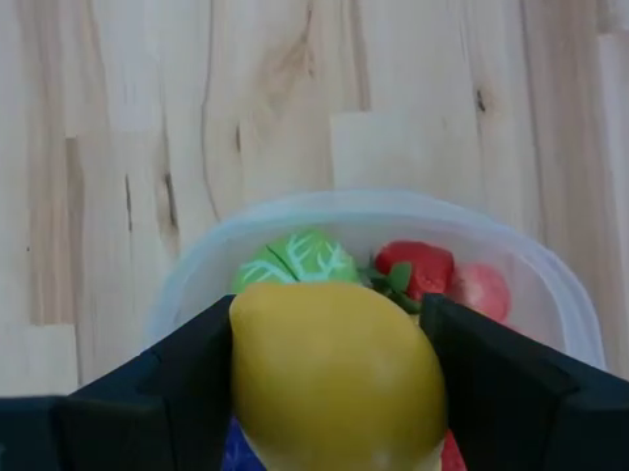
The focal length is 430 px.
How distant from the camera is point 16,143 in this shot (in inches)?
8.02

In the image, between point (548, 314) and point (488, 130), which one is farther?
point (488, 130)

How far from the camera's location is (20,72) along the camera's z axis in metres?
0.206

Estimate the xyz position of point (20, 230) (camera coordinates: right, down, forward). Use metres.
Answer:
(-0.146, -0.002, 0.201)

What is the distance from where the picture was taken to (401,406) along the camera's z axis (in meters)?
0.075

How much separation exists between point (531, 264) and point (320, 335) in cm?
11.6

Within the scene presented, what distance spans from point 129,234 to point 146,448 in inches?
6.63

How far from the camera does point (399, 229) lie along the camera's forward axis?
162 millimetres

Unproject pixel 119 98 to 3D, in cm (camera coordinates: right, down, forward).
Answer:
(-9.7, -6.8, 20.6)

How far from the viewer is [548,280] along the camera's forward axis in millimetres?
162

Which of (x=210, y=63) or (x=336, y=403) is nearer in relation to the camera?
(x=336, y=403)

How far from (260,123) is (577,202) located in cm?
15.6

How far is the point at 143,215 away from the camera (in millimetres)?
203

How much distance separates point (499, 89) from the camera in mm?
209

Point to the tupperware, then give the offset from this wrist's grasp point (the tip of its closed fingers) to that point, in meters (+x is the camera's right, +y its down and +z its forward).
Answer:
[549, 283], offset (0.083, -0.002, 0.052)

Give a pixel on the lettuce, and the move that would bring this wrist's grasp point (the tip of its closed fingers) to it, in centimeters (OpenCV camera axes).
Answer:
(298,259), offset (-1.0, -1.1, 4.8)

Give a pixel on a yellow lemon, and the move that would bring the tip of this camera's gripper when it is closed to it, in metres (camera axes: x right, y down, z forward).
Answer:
[336,373], offset (0.000, 0.004, -0.035)

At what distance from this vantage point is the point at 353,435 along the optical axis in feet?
0.239

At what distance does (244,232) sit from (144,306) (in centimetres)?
7.7

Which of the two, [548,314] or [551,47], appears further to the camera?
[551,47]
